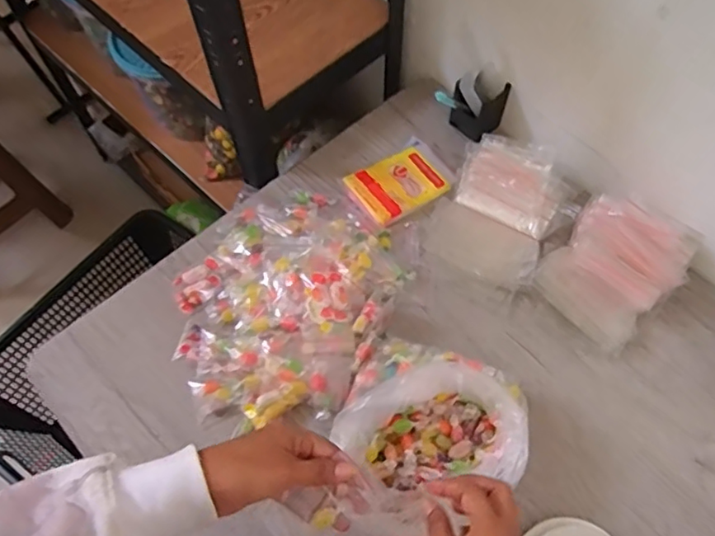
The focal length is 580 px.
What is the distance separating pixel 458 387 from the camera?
570mm

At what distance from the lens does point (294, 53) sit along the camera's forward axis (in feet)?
2.626

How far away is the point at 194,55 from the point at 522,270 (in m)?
0.512

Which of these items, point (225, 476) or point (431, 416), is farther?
point (431, 416)

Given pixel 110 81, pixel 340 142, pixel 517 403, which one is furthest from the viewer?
pixel 110 81

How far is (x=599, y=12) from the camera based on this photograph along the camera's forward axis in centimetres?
63.3

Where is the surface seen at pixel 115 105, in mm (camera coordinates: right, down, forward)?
(-508, -342, 1250)

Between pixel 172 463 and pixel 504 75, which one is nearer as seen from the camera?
pixel 172 463

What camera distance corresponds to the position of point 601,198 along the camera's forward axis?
2.305 feet

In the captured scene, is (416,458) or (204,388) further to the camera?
(204,388)

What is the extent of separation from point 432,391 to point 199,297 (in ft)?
1.029

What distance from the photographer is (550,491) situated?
0.616 metres

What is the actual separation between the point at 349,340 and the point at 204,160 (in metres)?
0.631

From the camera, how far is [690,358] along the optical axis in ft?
2.214

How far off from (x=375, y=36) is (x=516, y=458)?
58.4 centimetres

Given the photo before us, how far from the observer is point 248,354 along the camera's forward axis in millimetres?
656

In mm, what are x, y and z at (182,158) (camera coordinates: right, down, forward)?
(-340, -213, 1151)

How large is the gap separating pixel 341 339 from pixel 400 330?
3.16 inches

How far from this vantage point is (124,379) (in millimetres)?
671

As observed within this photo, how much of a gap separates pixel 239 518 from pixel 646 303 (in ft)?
1.652

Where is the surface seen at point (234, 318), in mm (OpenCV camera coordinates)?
(-143, 59, 687)

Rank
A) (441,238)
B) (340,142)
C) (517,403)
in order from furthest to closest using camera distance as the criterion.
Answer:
(340,142)
(441,238)
(517,403)

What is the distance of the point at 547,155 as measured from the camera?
0.742 meters
